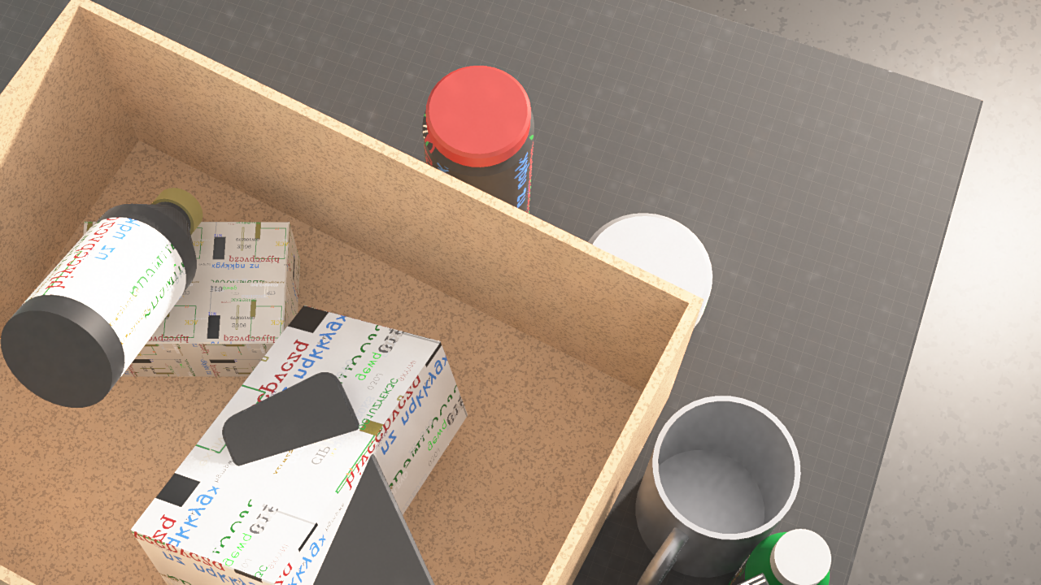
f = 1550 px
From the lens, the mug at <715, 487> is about 96.0 centimetres away.
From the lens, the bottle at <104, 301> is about 81.8 centimetres away.
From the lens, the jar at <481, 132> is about 88.5 centimetres away.
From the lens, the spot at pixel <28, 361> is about 82.3 centimetres away.
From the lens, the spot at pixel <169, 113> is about 96.7 centimetres away.
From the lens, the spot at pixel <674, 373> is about 90.9 centimetres away.
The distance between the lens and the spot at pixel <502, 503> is 95.4 centimetres.
